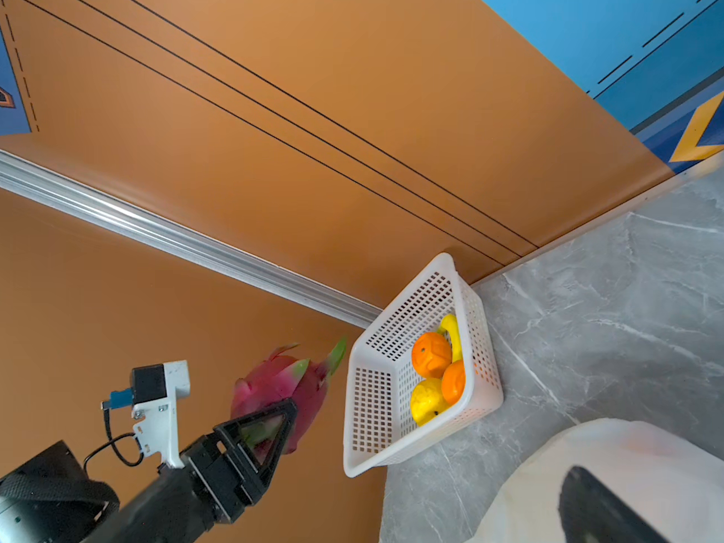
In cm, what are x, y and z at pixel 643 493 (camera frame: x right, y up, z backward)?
(22.1, -16.2, -28.5)

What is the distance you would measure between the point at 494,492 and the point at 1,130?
35.68 inches

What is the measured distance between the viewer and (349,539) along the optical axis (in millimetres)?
716

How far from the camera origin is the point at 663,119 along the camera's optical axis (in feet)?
1.325

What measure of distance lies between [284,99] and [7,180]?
54.2 centimetres

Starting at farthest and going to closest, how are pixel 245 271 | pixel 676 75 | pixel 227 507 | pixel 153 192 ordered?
pixel 245 271
pixel 153 192
pixel 676 75
pixel 227 507

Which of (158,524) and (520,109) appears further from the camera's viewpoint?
(520,109)

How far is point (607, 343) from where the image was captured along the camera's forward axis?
17.18 inches

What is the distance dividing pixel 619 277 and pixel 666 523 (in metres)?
0.267

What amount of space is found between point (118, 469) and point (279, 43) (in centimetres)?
62.8

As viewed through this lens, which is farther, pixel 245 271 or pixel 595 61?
pixel 245 271

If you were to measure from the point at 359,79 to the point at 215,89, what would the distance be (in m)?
0.188

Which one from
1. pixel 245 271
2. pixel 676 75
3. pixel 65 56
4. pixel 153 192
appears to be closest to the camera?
pixel 676 75

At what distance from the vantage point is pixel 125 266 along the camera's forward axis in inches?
27.83

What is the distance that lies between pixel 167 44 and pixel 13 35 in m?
0.200

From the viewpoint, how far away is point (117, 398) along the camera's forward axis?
33.1cm

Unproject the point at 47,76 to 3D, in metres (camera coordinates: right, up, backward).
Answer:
(-0.415, 0.242, -0.509)

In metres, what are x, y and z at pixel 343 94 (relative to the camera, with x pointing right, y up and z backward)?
(-0.022, 0.199, -0.453)

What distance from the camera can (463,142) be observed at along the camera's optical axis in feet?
1.565

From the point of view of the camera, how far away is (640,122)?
0.412 meters

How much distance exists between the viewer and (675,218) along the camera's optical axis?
16.35 inches

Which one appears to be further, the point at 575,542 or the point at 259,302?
the point at 259,302

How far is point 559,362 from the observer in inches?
19.06
